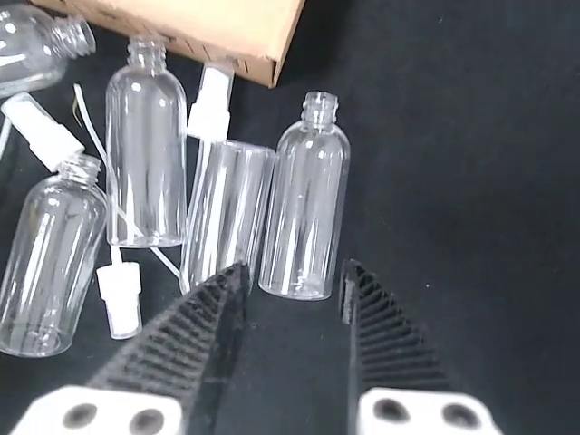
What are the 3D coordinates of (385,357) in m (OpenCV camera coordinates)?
(0.023, 0.032, 0.093)

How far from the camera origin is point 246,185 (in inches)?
8.86

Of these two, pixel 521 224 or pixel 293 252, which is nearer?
pixel 293 252

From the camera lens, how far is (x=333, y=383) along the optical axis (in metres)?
0.26

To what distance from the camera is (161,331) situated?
0.10 m

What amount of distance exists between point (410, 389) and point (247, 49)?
0.549 ft

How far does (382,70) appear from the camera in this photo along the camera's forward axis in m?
0.24

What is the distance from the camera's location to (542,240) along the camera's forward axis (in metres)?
0.26

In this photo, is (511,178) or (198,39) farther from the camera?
(511,178)

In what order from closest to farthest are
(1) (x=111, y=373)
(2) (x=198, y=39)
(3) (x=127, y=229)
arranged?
(1) (x=111, y=373)
(2) (x=198, y=39)
(3) (x=127, y=229)

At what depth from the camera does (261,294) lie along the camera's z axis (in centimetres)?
25.4

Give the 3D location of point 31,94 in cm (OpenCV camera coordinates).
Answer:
(-14.8, -6.9, 24.2)

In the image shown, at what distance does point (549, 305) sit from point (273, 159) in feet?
0.64

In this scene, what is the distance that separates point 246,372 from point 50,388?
126mm

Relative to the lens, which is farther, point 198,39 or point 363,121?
point 363,121

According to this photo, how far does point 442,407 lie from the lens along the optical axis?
77 mm

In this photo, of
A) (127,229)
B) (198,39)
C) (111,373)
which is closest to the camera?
(111,373)

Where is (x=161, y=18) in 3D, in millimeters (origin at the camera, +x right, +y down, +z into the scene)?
(-58, -93, 197)

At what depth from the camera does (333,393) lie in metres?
0.26

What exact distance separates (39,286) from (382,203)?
20.2 cm

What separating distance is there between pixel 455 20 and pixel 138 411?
259mm

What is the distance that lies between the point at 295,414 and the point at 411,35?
0.24 m

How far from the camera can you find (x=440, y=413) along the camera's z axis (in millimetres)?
76
